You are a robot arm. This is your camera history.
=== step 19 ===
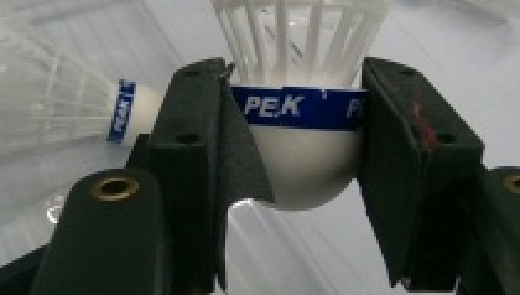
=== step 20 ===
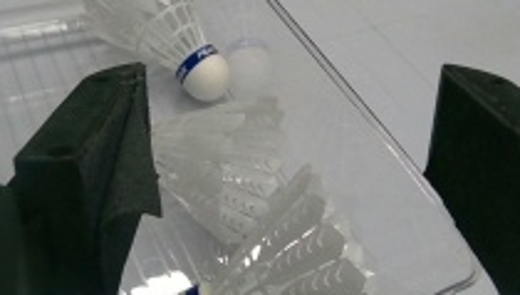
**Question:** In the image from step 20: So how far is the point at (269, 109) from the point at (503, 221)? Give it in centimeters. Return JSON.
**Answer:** {"result_cm": 14.0}

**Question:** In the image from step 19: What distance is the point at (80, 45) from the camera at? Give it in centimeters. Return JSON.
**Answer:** {"result_cm": 25.9}

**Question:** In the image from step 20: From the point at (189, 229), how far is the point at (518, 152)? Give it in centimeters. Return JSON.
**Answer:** {"result_cm": 17.9}

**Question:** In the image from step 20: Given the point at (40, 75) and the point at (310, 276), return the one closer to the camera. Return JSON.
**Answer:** {"result": "point at (310, 276)"}

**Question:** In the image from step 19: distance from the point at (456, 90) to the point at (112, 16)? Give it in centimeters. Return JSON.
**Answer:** {"result_cm": 18.1}

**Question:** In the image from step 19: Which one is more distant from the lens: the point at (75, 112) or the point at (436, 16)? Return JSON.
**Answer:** {"result": "point at (436, 16)"}

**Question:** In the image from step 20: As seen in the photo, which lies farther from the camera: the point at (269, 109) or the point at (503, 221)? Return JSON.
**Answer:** {"result": "point at (269, 109)"}

